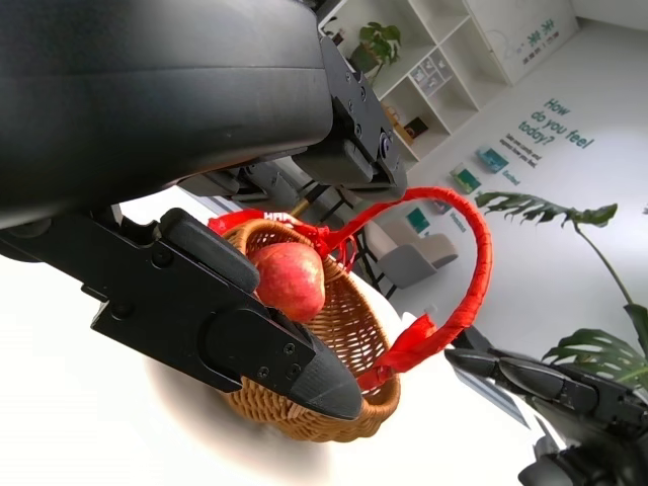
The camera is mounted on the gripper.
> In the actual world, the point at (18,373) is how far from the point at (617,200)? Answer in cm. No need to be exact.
Roughly 312 cm.
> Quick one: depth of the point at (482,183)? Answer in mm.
It's roughly 3397 mm from the lens.
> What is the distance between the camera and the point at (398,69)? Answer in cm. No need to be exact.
Roughly 352 cm.
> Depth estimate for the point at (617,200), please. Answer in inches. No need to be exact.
Its depth is about 101 in.
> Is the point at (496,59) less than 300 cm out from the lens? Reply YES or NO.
NO
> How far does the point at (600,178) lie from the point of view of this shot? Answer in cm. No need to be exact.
Its depth is about 271 cm.
